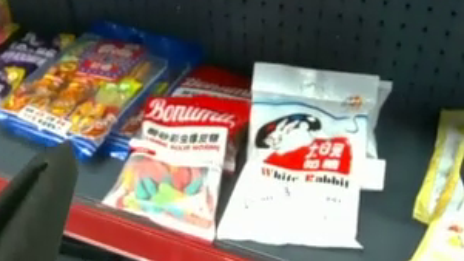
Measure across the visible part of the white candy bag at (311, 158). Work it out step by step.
Actual size: about 12.0 cm
Endpoints: (247, 151), (363, 165)
Apparent size = sqrt((363 - 247)^2 + (165 - 151)^2) = 117 px
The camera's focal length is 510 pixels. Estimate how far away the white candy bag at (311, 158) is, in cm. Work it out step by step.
Distance = focal length * actual size / apparent size = 510 * 12.0 / 117 = 52.3 cm
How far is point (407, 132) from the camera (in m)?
0.614
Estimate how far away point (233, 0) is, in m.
0.644
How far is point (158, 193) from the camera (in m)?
0.532
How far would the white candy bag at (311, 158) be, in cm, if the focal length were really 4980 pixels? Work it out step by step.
Distance = focal length * actual size / apparent size = 4980 * 12.0 / 117 = 510.8 cm
